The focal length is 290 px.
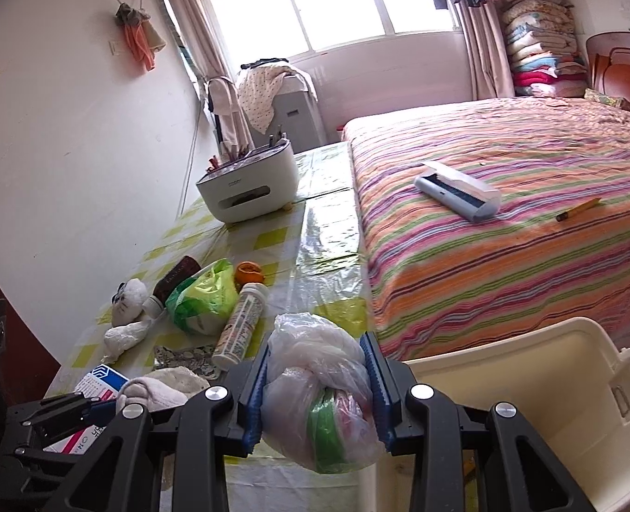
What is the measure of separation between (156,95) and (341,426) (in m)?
1.536

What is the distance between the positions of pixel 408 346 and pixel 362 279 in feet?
0.313

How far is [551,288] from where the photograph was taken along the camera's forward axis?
0.896 ft

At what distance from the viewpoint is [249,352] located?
27.4cm

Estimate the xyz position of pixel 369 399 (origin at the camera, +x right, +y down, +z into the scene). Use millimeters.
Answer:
(19, 49, 87)

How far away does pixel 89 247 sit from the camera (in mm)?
683

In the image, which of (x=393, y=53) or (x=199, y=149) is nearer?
(x=199, y=149)

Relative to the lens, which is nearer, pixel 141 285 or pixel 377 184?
pixel 141 285

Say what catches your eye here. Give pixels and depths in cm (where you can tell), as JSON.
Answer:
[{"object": "striped bed", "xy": [527, 211], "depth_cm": 30.5}, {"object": "sock", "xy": [157, 390], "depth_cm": 13.6}, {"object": "cream plastic bin", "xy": [550, 415]}]

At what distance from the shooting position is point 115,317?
0.372 m

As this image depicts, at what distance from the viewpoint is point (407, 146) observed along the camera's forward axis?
69.9 centimetres

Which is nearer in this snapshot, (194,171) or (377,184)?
(377,184)

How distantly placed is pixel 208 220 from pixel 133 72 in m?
0.965

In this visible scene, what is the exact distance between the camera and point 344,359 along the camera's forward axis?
96 mm

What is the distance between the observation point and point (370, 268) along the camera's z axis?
14.79 inches

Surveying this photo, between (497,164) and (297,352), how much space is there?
1.748 ft

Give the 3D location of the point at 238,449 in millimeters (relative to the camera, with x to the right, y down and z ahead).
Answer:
(-21, 53, 63)

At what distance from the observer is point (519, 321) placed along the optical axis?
297 millimetres
